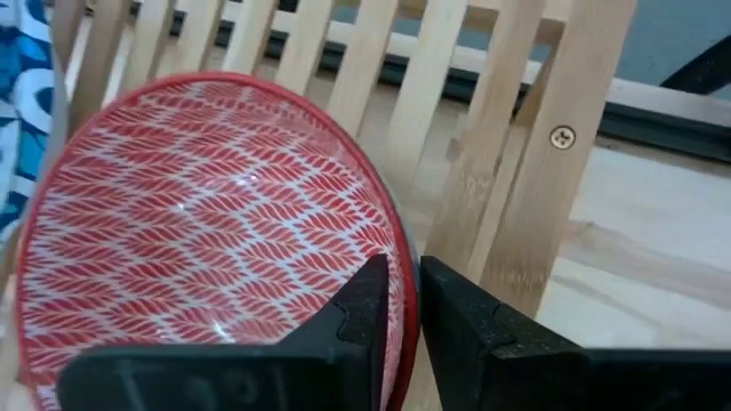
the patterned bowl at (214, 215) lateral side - left
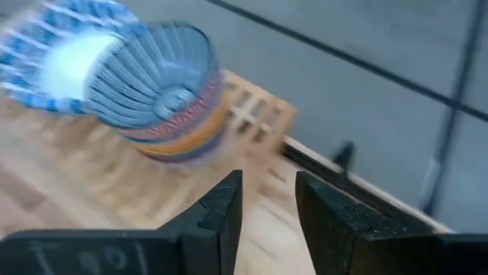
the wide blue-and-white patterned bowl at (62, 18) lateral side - left
